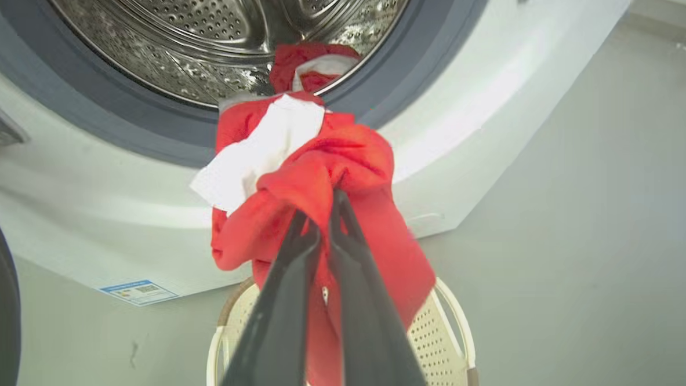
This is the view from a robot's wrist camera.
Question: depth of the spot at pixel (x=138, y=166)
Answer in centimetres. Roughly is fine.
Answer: 25 centimetres.

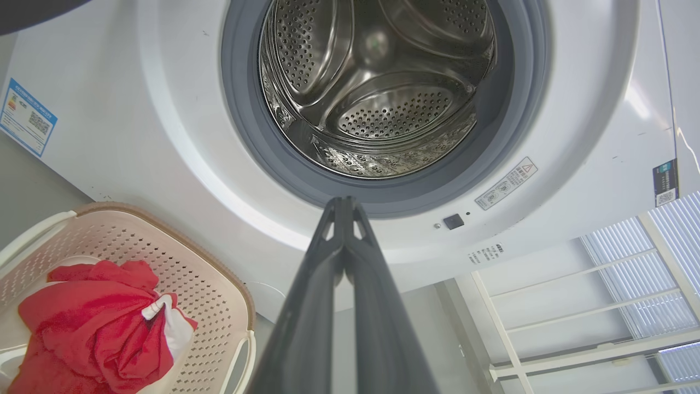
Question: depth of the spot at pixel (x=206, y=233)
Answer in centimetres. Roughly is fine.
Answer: 43 centimetres.

